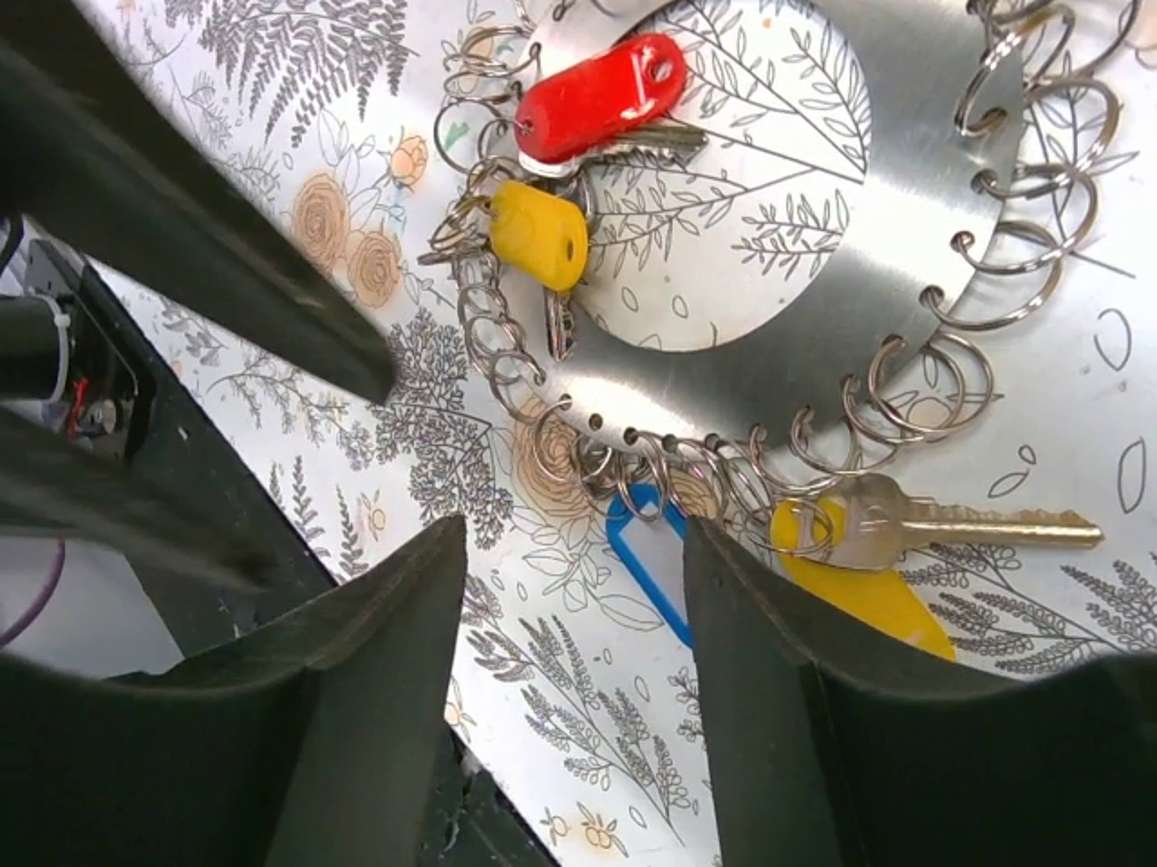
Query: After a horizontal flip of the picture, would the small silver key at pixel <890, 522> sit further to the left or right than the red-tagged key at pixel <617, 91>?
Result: Left.
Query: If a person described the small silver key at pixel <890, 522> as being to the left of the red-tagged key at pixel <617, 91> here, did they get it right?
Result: No.
